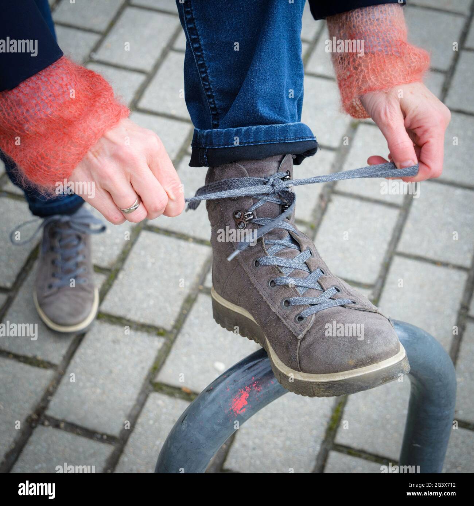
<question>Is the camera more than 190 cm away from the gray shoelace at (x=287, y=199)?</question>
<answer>No.</answer>
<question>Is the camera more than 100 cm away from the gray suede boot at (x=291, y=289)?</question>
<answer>No.</answer>
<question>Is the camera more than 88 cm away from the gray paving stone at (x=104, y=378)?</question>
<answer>Yes.</answer>
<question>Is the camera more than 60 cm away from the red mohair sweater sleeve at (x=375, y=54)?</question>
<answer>Yes.</answer>
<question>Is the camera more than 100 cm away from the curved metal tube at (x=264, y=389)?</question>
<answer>No.</answer>
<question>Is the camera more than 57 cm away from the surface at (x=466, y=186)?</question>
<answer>Yes.</answer>
